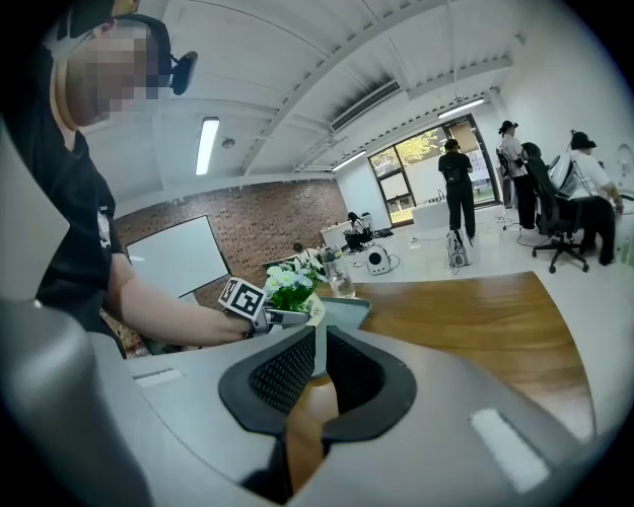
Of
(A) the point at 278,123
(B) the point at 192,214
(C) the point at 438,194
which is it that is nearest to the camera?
(A) the point at 278,123

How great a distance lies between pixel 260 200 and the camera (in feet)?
11.158

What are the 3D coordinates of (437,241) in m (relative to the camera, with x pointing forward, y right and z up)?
(2.407, 2.248, 0.217)

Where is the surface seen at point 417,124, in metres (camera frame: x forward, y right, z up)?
(3.017, 2.772, 3.614)

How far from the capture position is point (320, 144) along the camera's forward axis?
3.171m

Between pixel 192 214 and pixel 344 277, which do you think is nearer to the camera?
pixel 344 277

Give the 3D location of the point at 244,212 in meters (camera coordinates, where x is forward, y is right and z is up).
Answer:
(3.118, -1.572, 0.894)

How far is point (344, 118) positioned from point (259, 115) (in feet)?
4.769

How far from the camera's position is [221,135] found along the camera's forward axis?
1876 mm

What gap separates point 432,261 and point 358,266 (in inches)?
51.46

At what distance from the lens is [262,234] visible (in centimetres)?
334.7

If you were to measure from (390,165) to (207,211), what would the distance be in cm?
530.8

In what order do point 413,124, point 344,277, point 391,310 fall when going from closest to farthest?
1. point 391,310
2. point 344,277
3. point 413,124

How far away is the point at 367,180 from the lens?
4862 millimetres

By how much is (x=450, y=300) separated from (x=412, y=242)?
3213 millimetres

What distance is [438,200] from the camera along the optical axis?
3476 millimetres

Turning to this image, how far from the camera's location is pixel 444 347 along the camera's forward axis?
0.603 ft

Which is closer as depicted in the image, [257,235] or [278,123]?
[278,123]

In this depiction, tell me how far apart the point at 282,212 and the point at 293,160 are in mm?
1500

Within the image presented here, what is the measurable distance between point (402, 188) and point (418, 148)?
4.462ft

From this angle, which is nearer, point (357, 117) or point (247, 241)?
point (357, 117)

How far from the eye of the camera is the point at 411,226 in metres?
4.322

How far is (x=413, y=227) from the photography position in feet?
13.394
